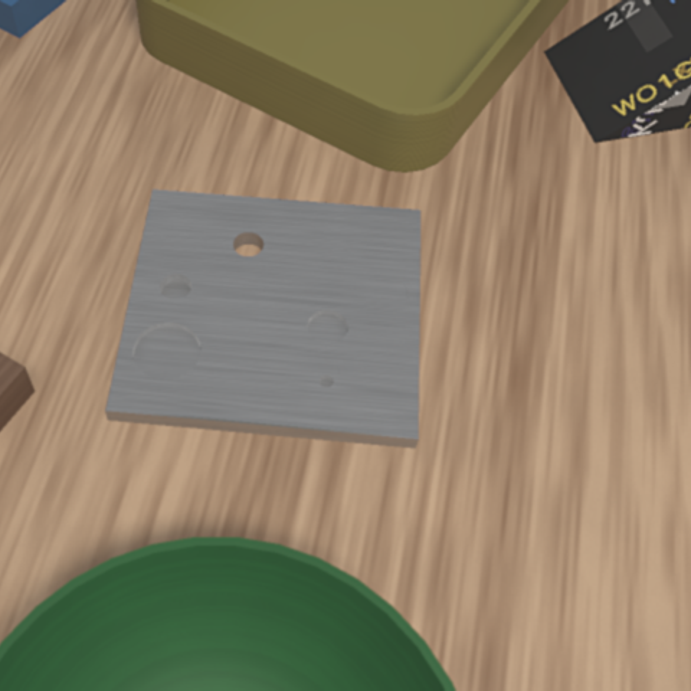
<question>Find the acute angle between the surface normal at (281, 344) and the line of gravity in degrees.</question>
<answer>0 degrees</answer>
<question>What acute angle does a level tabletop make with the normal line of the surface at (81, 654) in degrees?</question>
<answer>36 degrees</answer>
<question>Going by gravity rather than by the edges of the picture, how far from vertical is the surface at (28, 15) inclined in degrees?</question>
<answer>0 degrees</answer>
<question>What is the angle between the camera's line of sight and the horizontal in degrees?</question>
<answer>57 degrees</answer>
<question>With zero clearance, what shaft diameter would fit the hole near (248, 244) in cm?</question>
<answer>1.3 cm</answer>
